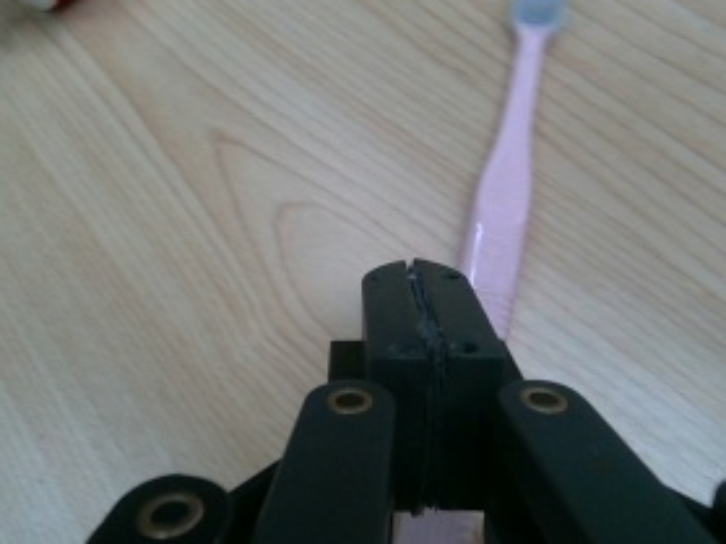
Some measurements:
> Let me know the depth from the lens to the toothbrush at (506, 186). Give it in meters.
0.132
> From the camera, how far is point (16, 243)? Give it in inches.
5.7
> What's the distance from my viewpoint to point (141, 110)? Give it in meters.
0.156
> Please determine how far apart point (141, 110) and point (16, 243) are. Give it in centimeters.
4.8
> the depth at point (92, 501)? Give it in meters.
0.116
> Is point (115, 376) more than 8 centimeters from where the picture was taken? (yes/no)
yes
